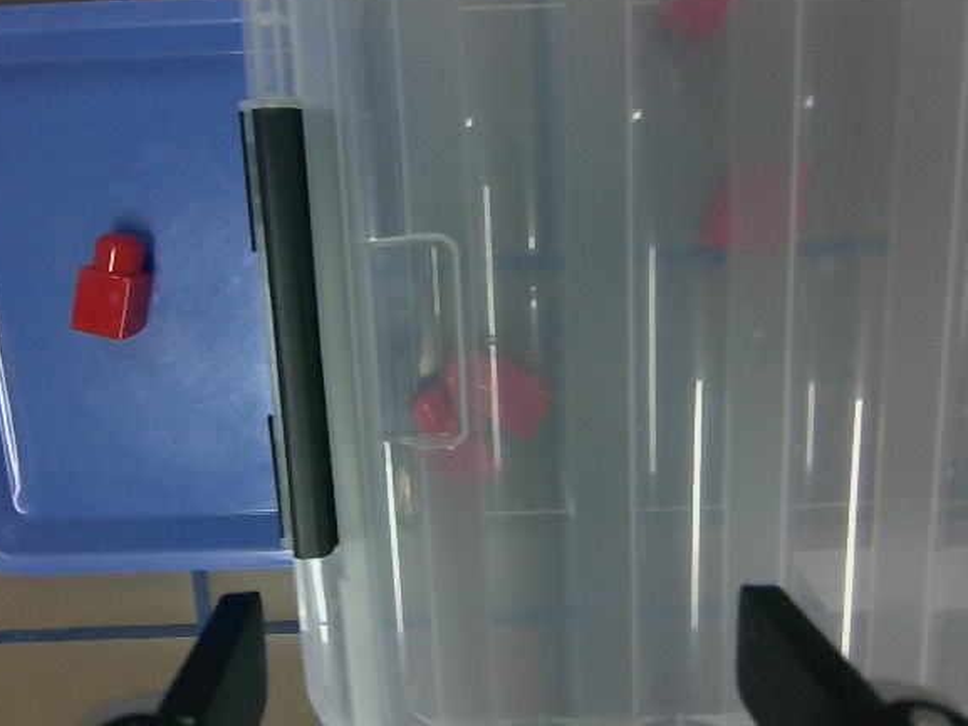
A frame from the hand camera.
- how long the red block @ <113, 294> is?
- 5.9 cm or so.
